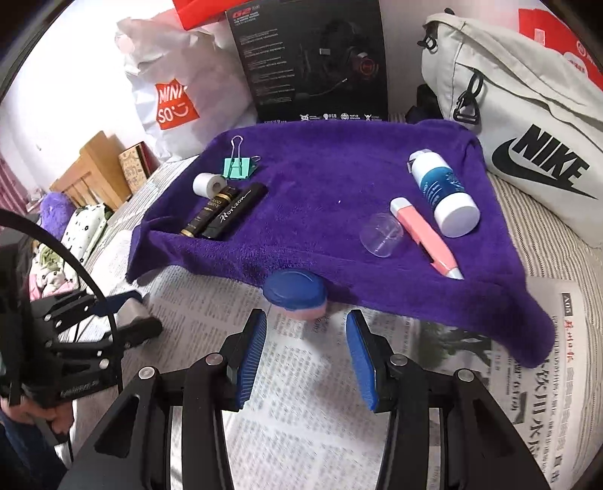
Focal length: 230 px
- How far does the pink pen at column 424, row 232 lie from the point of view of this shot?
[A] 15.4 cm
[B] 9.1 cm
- A
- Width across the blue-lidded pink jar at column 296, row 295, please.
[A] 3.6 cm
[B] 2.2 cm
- A
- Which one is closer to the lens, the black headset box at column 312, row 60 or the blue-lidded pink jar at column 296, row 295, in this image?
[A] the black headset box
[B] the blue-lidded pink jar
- B
